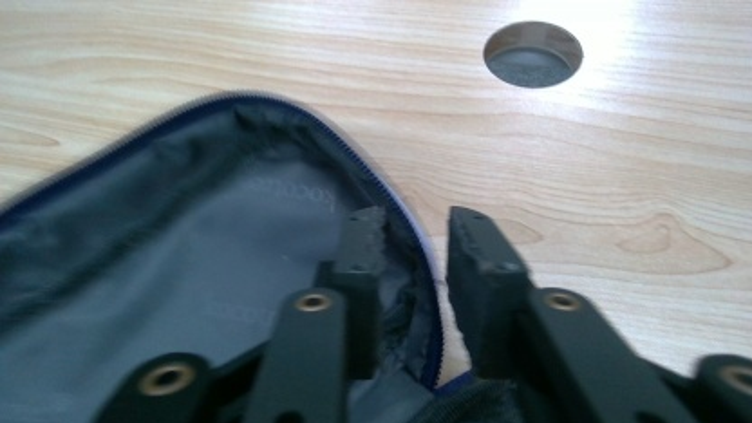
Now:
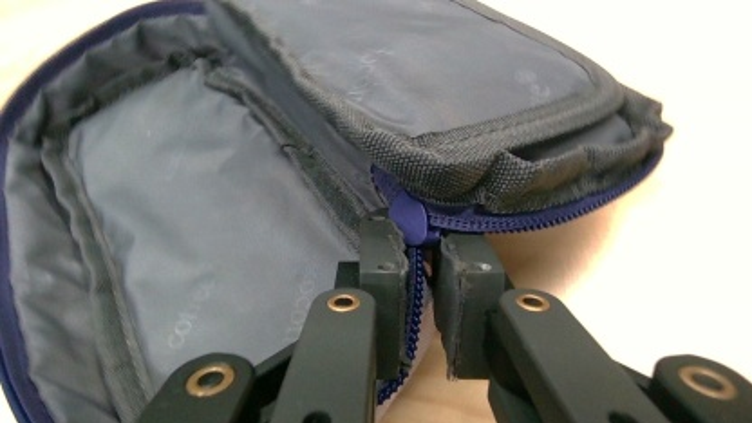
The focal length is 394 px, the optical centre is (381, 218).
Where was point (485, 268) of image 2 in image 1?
on the gripper
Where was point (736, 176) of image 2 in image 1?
out of view
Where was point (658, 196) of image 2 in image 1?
out of view
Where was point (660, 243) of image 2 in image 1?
out of view
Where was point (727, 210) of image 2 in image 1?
out of view
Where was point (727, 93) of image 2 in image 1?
out of view
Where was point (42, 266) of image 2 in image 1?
out of view
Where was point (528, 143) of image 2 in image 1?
out of view
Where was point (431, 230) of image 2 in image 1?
moved
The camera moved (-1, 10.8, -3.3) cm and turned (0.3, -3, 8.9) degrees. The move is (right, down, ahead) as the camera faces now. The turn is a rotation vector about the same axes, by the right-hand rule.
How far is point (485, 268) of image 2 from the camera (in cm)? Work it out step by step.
In image 1: it moves with the camera, so can't triangulate
Depth by eye: about 7.8 cm
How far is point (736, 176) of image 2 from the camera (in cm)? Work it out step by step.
In image 1: out of view, so can't triangulate
Depth by eye: about 13.3 cm
